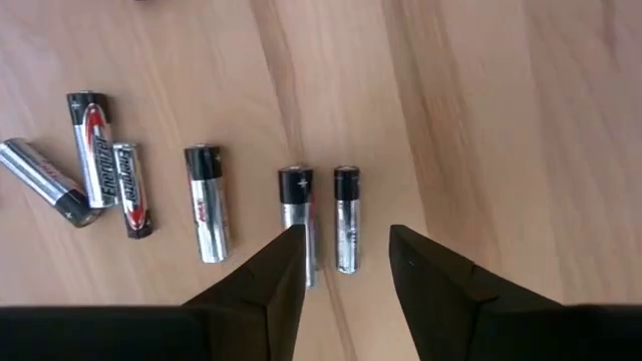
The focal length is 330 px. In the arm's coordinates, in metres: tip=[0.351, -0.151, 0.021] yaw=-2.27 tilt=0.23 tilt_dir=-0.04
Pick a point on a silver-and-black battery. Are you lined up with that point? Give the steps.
Silver-and-black battery: pixel (346, 171)
Where the gripper would land: (357, 221)
Offset right in the image ≈ -0.004 m
Offset up in the image ≈ 0.020 m
Image right, in the arm's axes = (cos(yaw), sin(yaw)) = (cos(-2.27), sin(-2.27)) = (-0.644, -0.765)
Image up, in the arm's axes = (-sin(yaw), cos(yaw)) = (0.765, -0.644)
Move = offset right * image right + offset up * image up = -0.004 * (-0.644, -0.765) + 0.020 * (0.765, -0.644) = (0.018, -0.010) m
Target = tip + move = (0.351, -0.151) + (0.018, -0.010) = (0.369, -0.161) m
Distance to move = sqrt(0.018^2 + (-0.010)^2) = 0.021 m
Lined up (within 0.02 m)? 0.021 >= 0.02, so no
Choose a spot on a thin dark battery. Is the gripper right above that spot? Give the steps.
Thin dark battery: pixel (132, 196)
Where the gripper would land: (357, 221)
Offset right in the image ≈ -0.099 m
Offset up in the image ≈ 0.009 m
Image right, in the arm's axes = (cos(yaw), sin(yaw)) = (cos(-2.27), sin(-2.27)) = (-0.644, -0.765)
Image up, in the arm's axes = (-sin(yaw), cos(yaw)) = (0.765, -0.644)
Move = offset right * image right + offset up * image up = -0.099 * (-0.644, -0.765) + 0.009 * (0.765, -0.644) = (0.071, 0.070) m
Target = tip + move = (0.351, -0.151) + (0.071, 0.070) = (0.422, -0.081) m
Distance to move = sqrt(0.071^2 + 0.070^2) = 0.100 m
Lined up (within 0.02 m)? 0.100 >= 0.02, so no
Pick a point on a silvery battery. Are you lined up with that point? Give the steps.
Silvery battery: pixel (87, 103)
Where the gripper would land: (357, 221)
Offset right in the image ≈ -0.111 m
Offset up in the image ≈ 0.048 m
Image right, in the arm's axes = (cos(yaw), sin(yaw)) = (cos(-2.27), sin(-2.27)) = (-0.644, -0.765)
Image up, in the arm's axes = (-sin(yaw), cos(yaw)) = (0.765, -0.644)
Move = offset right * image right + offset up * image up = -0.111 * (-0.644, -0.765) + 0.048 * (0.765, -0.644) = (0.108, 0.054) m
Target = tip + move = (0.351, -0.151) + (0.108, 0.054) = (0.459, -0.097) m
Distance to move = sqrt(0.108^2 + 0.054^2) = 0.121 m
Lined up (within 0.02 m)? 0.121 >= 0.02, so no
